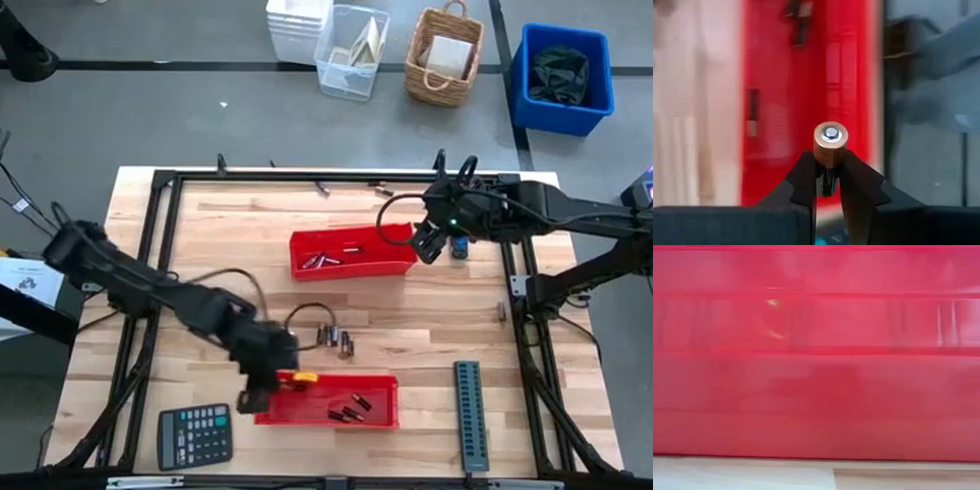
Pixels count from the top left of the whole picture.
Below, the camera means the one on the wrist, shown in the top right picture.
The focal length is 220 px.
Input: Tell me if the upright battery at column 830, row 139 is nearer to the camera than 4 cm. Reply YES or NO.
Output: NO
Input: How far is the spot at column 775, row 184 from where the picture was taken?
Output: I'd estimate 24.4 cm.
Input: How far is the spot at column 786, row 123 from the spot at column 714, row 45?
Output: Estimated: 10.8 cm.
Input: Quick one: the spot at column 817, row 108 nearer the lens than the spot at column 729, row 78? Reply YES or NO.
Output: NO
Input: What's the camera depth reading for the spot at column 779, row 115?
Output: Around 24.5 cm.
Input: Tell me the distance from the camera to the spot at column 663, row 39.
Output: It's 19.9 cm away.
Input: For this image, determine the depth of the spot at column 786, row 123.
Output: Around 24.8 cm.
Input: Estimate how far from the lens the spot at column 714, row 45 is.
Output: Close to 21.8 cm.
